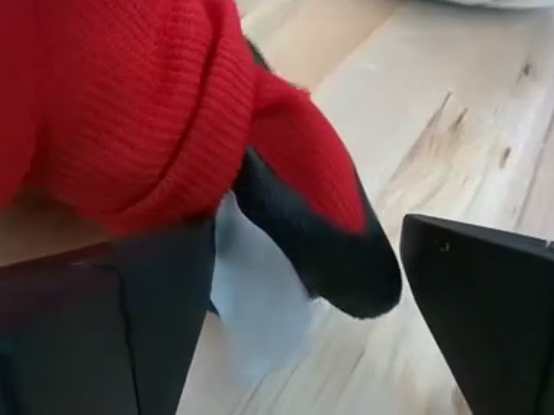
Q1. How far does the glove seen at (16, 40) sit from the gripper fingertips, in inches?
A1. 2.8 in

